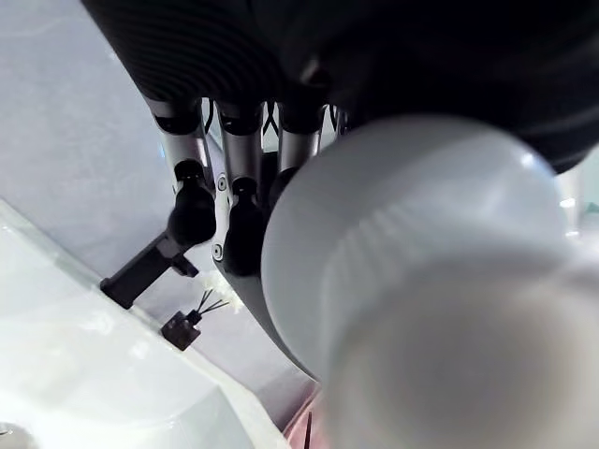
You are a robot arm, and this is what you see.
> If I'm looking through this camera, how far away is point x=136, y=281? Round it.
16 inches
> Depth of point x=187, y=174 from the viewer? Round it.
4 inches
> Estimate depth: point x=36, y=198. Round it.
15 inches
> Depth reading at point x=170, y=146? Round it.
4 inches
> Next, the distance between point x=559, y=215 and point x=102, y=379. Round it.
17 inches
